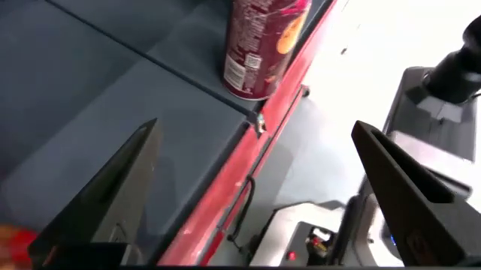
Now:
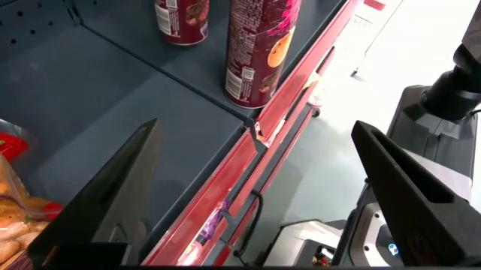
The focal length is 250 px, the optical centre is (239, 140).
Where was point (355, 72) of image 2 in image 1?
[345, 49]
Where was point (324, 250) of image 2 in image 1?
[316, 230]
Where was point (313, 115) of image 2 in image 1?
[302, 95]
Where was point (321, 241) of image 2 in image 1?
[313, 223]
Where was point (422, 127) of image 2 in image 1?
[424, 111]
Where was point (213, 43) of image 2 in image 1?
[203, 21]
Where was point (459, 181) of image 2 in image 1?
[461, 167]
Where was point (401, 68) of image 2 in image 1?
[390, 45]
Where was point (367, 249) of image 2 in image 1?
[371, 241]
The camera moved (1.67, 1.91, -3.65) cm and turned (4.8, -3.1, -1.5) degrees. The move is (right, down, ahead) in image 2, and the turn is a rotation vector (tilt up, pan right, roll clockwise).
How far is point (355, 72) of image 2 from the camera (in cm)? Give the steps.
In image 1: (345, 49)
Lens distortion: small
Corrected for the turn = (345, 49) rotated by (-4.8, 3.1, 1.5) degrees = (360, 73)
Parallax in x = 360 - 355 = 5 px, too small to triangulate
Estimated depth ~ 178.9 cm
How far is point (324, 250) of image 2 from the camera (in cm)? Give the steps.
In image 1: (316, 230)
Lens distortion: small
Corrected for the turn = (316, 230) rotated by (-4.8, 3.1, 1.5) degrees = (331, 259)
Parallax in y = 259 - 250 = 9 px, too small to triangulate
Estimated depth ~ 94.2 cm
